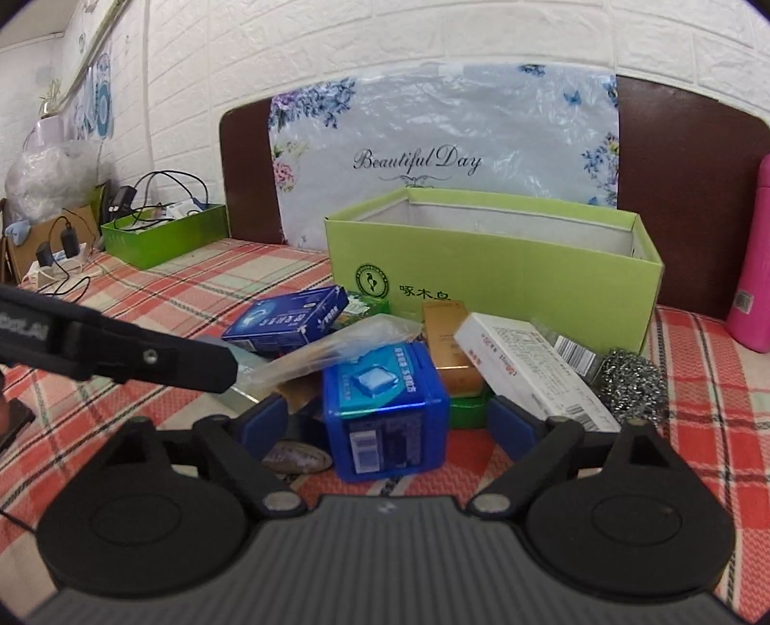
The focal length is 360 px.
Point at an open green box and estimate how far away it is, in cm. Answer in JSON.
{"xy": [506, 268], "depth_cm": 24.3}
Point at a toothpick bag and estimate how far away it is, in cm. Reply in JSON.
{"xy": [336, 348], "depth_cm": 17.8}
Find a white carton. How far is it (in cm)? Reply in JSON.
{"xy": [529, 370], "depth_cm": 17.1}
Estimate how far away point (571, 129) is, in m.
0.302
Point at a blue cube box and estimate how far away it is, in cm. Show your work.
Pixel: (385, 409)
Edge pixels: (325, 426), (449, 398)
Size in the image = sqrt((449 - 325)^2 + (426 - 398)^2) = 127 px
Actual size ≈ 5.6 cm
Distance = focal length * actual size / size in the image = 360 * 5.6 / 127 = 15.9 cm
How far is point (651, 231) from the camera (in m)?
0.297
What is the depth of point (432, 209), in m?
0.421
